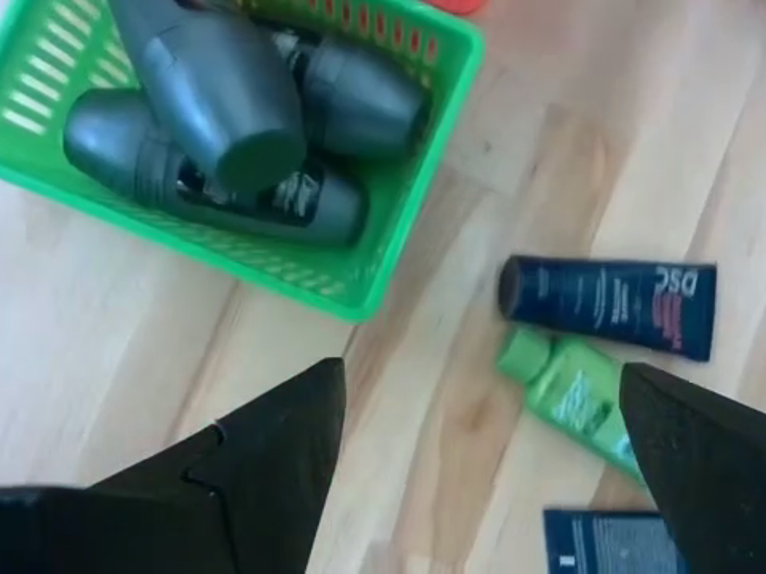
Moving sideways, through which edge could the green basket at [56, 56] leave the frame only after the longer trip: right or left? right
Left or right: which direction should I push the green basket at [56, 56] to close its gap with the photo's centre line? right
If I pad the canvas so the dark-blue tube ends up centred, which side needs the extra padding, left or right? right
